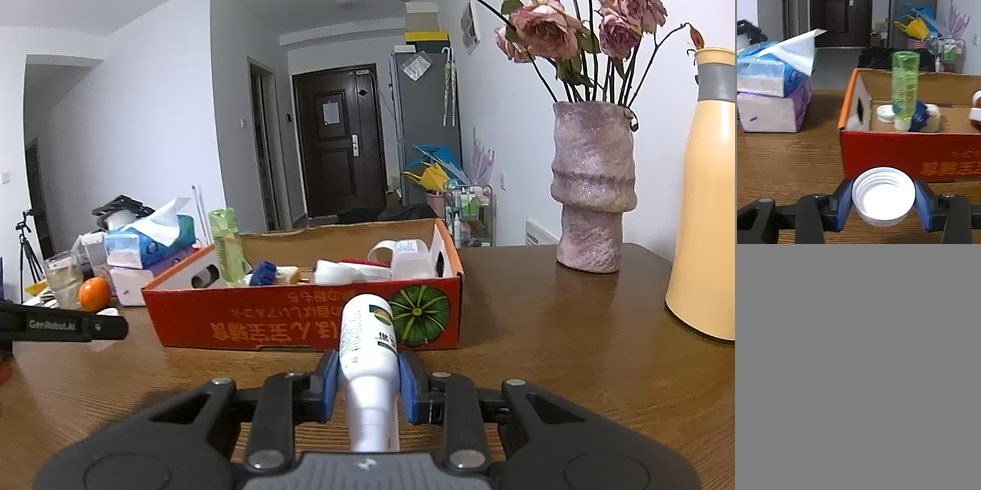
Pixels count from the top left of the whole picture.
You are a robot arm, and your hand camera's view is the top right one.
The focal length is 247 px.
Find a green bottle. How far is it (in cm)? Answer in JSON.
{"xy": [905, 89], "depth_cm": 30.2}
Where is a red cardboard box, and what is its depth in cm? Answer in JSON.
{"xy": [951, 159], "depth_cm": 25.9}
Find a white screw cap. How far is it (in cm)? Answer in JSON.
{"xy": [884, 194], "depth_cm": 13.5}
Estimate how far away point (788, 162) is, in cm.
30.1
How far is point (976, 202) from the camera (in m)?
0.251
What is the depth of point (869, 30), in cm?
435.4
